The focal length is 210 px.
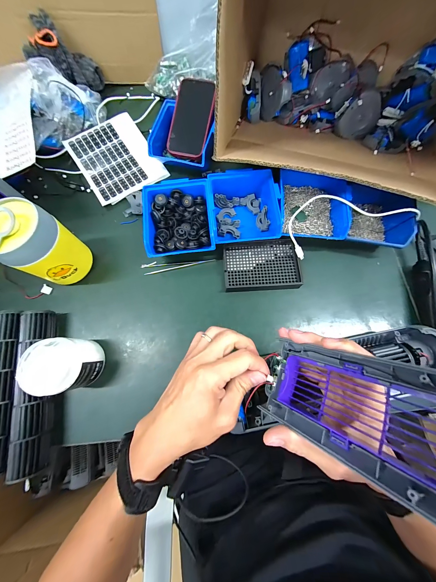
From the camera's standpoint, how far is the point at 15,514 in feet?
2.283

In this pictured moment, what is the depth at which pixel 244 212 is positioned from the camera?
416 millimetres

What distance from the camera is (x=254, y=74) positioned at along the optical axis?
15.68 inches

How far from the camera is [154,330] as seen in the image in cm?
35.8

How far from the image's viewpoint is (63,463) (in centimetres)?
80.4

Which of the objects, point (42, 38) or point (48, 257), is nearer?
point (48, 257)

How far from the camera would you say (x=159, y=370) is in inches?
13.41

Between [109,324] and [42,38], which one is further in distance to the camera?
[42,38]

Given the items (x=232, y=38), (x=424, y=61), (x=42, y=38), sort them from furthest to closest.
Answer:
(x=42, y=38)
(x=424, y=61)
(x=232, y=38)

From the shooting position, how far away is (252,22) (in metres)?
0.392

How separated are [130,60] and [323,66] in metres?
0.487

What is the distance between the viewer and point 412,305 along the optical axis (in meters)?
0.367

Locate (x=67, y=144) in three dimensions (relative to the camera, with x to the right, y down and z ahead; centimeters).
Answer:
(-33.2, -32.2, 45.4)

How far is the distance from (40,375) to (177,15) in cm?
72.7

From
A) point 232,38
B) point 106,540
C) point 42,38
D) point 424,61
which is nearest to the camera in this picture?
point 106,540

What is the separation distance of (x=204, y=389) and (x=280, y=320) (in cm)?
22.0

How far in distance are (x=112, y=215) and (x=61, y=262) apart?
0.157 meters

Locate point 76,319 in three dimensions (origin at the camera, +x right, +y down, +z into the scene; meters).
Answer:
(-0.259, 0.051, 0.377)

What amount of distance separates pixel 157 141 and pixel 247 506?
0.684m

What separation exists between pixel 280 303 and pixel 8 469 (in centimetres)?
45.6

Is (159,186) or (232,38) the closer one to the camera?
(232,38)

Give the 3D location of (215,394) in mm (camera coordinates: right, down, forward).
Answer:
(-2, 101, 200)

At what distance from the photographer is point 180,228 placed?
0.383 meters
